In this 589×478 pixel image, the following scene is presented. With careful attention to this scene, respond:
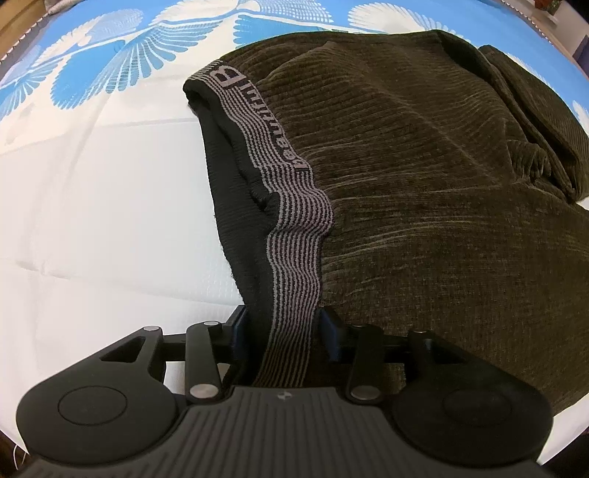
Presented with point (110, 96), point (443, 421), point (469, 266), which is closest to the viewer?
point (443, 421)

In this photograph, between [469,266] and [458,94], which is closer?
[469,266]

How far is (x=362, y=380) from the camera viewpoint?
64 mm

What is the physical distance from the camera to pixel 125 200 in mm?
198

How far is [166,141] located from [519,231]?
33.3cm

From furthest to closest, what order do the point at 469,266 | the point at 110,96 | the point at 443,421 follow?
the point at 110,96
the point at 469,266
the point at 443,421

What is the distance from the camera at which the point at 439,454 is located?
1.36 inches

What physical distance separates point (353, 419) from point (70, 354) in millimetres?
230

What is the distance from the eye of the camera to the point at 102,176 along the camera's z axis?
20.3cm

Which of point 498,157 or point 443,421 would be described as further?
point 498,157

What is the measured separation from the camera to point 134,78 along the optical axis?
24.4 centimetres

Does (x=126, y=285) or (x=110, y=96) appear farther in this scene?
(x=110, y=96)

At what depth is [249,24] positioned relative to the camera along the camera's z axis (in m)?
0.279

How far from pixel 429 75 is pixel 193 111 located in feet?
0.901

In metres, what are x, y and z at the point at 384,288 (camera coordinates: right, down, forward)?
(0.062, 0.029, 0.168)

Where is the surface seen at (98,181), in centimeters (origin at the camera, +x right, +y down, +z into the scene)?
(-17.4, -5.8, 20.2)

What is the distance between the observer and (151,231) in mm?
191

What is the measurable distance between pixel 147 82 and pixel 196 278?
0.237 m

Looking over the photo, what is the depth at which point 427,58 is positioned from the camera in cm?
26.8

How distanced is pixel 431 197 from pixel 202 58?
286mm

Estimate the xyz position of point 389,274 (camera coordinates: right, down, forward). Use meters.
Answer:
(0.067, 0.020, 0.170)

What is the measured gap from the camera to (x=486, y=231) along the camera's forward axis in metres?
0.183

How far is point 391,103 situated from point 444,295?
17.0 centimetres
